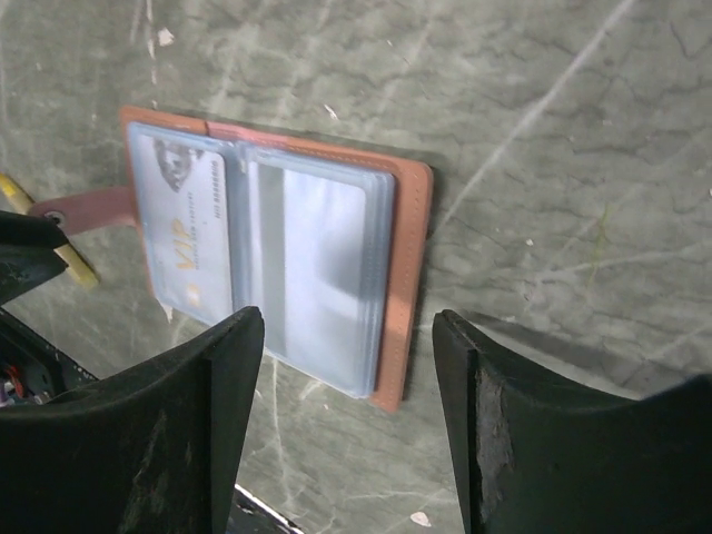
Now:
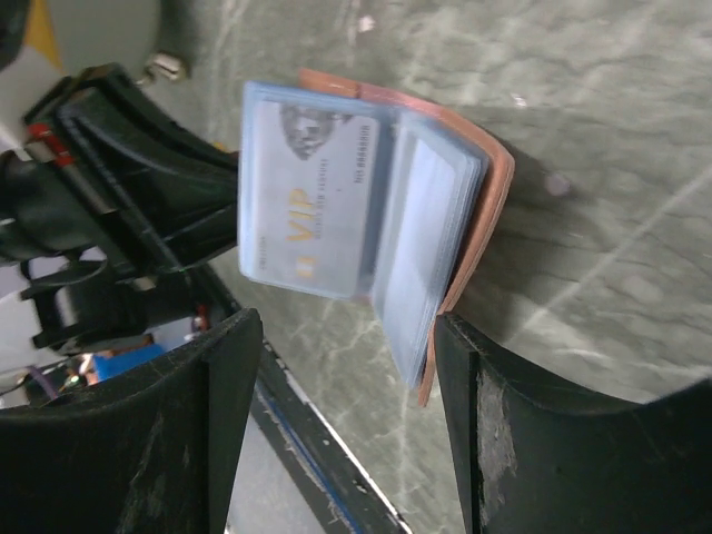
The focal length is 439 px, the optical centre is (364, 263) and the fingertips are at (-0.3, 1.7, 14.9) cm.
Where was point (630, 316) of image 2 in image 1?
[452, 288]
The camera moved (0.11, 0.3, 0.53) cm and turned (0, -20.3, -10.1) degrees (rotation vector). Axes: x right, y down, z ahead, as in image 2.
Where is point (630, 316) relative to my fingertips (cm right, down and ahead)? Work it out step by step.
Match in image 1: (452, 288)
Lens distortion: small
Corrected for the turn = (452, 288) rotated by (0, 20.3, 10.1) degrees = (626, 324)
Parallax in y = 324 - 316 = 8 px, too small to triangulate
Depth: about 13.0 cm
Right of the camera = (x - centre x) * depth / focal length = (630 - 364) * 13.0 / 439 = 7.9 cm
Down from the camera = (y - centre y) * depth / focal length = (316 - 263) * 13.0 / 439 = 1.6 cm
From the fingertips = (right, down, depth) - fingertips = (7.9, 1.6, 13.0) - (-0.3, 1.7, 14.9) = (8.2, -0.1, -1.9) cm
Would closing now pinch that exact spot? no
